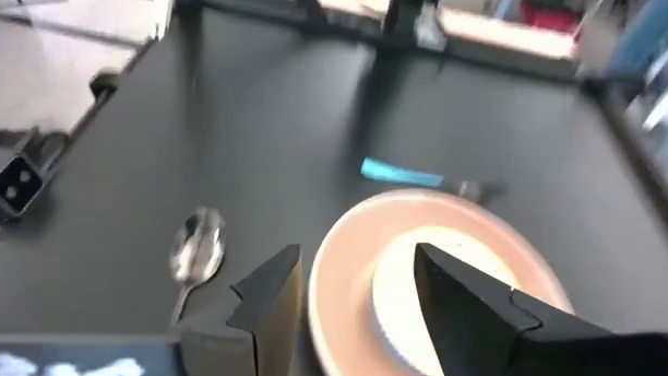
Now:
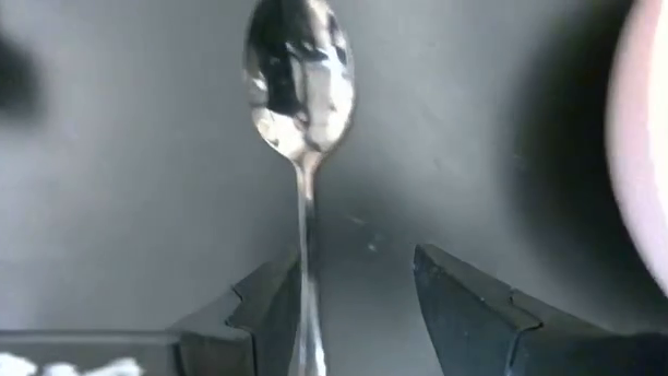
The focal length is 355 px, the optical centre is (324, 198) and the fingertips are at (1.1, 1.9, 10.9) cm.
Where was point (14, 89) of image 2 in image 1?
[43, 208]
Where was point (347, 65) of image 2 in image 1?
[222, 243]
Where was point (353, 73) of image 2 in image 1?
[226, 251]
